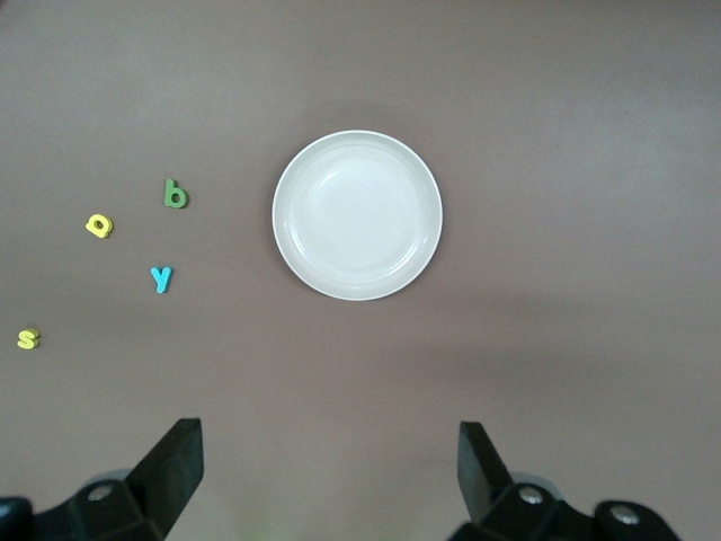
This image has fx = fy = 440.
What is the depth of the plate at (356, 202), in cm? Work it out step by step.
Actual size: about 19.8 cm
Edge pixels: (357, 131), (357, 300)
Size in pixels = 300 - 131 = 169 px
Depth = focal length * actual size / size in pixels = 440 * 19.8 / 169 = 51.6 cm
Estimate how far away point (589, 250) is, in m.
0.546
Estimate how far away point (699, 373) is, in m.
0.582
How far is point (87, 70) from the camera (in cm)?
49.4
